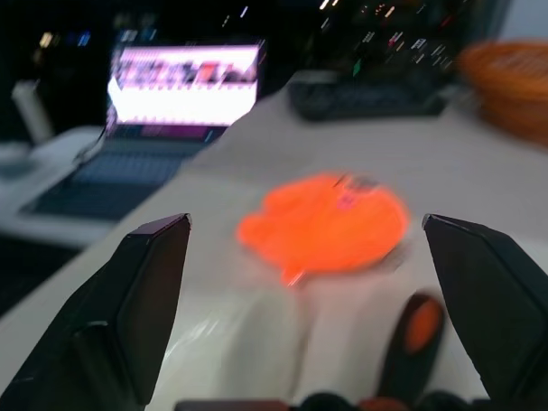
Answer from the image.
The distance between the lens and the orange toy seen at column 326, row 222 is 24.3 cm.
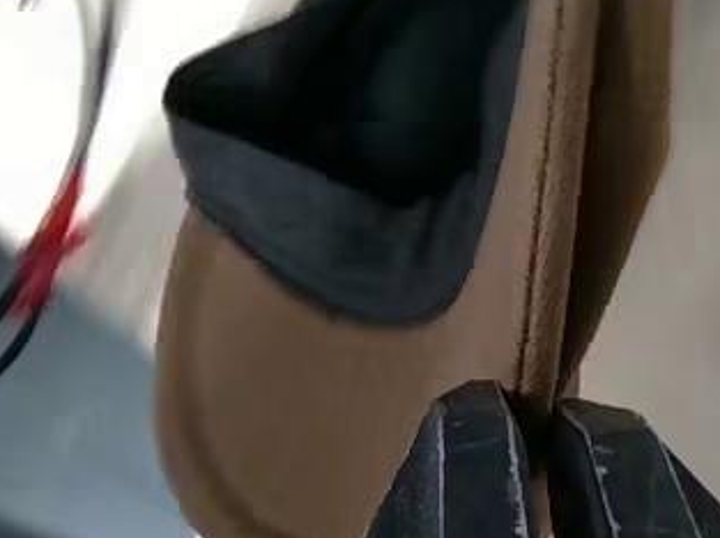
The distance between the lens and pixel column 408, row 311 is 17.2 cm.
